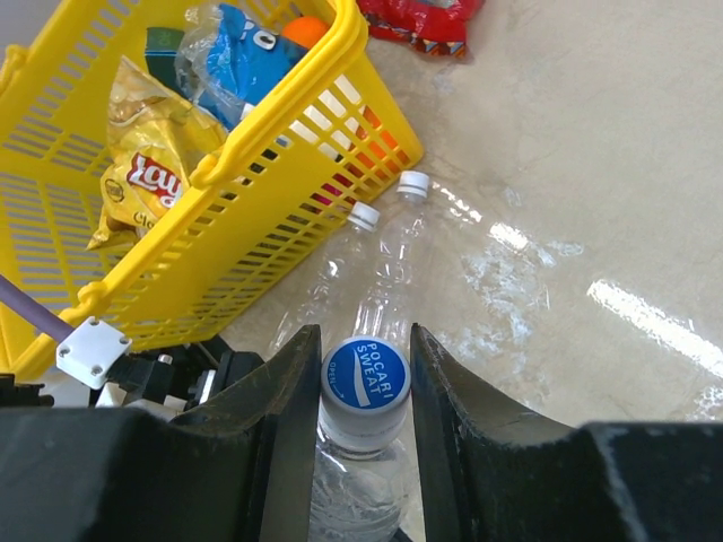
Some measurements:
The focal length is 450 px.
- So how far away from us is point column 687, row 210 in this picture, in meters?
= 0.377
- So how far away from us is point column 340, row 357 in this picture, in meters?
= 0.138
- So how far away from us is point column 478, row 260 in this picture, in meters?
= 0.455
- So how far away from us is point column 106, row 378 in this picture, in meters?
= 0.164
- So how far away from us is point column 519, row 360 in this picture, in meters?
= 0.424
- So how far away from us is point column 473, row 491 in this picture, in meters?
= 0.061
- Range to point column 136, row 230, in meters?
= 0.498
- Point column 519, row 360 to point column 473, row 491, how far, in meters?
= 0.388
